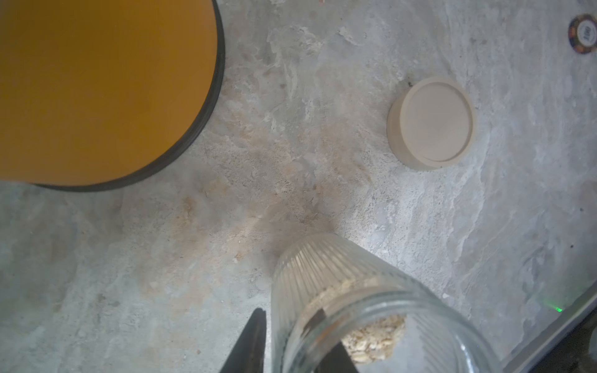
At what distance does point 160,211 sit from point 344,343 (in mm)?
175

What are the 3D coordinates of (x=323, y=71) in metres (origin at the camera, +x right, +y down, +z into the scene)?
(0.031, -0.109, 0.195)

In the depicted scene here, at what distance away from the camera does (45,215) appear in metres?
0.168

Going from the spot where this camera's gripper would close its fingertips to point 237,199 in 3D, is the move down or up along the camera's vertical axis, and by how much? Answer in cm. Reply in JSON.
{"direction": "up", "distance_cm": 4.7}

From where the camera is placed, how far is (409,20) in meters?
0.207

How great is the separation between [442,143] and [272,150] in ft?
0.532

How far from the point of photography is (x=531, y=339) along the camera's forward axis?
226 mm

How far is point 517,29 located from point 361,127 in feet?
0.670

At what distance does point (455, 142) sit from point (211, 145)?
0.229 meters

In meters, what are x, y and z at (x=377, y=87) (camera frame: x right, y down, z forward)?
(0.084, -0.098, 0.202)

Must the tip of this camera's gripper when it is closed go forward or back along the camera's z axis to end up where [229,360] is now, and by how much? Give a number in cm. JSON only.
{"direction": "back", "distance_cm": 3.2}

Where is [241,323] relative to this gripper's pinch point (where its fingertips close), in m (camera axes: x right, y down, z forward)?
(-0.043, 0.056, 0.091)

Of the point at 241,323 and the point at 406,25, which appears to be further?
the point at 406,25

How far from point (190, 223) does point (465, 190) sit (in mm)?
271

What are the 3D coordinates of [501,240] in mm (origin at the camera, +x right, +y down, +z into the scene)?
(224, 44, 220)

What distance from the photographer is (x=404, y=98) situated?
0.629 feet

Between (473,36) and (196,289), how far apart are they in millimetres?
357

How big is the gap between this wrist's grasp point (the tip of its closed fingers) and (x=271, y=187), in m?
0.112

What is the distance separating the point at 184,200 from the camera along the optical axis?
0.593 feet

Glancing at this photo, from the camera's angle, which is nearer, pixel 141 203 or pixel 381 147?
pixel 141 203

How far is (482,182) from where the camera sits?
21.7 centimetres

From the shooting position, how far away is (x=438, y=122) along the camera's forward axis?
19.9cm

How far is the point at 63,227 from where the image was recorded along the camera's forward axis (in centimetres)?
16.9

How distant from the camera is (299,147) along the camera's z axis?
193 mm
